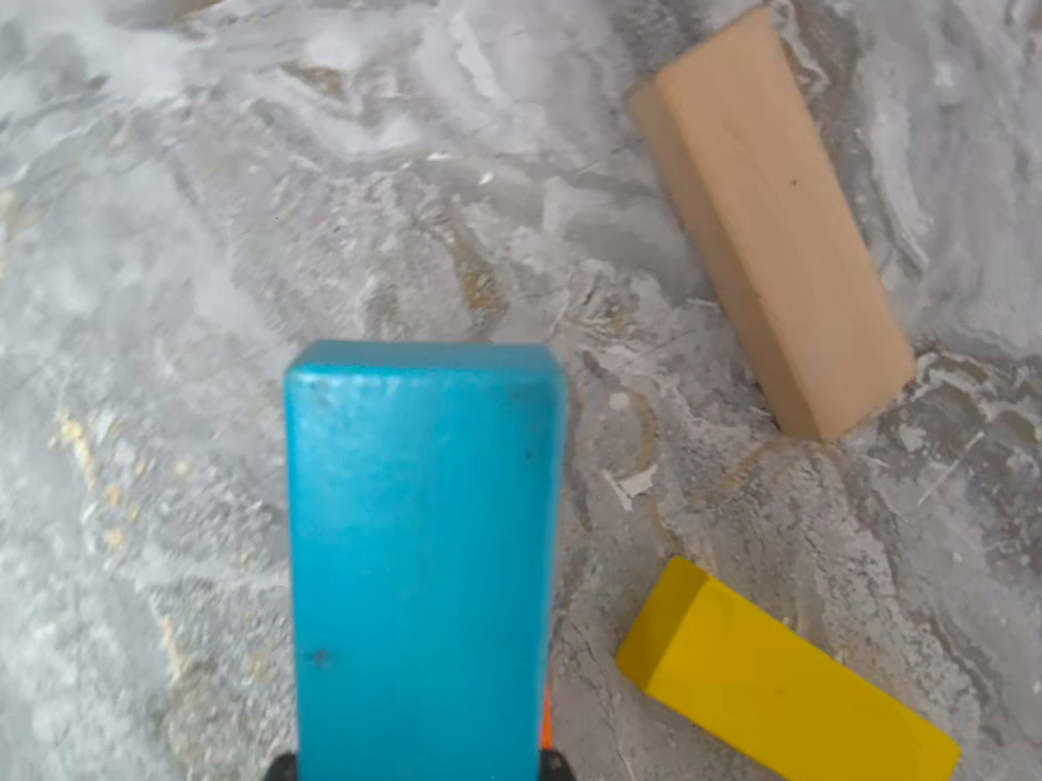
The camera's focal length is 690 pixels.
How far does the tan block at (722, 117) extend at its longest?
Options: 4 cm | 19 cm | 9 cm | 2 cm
9 cm
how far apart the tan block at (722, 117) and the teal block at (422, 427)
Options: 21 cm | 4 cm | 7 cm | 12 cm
12 cm
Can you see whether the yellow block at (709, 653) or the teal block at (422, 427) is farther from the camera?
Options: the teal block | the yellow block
the yellow block
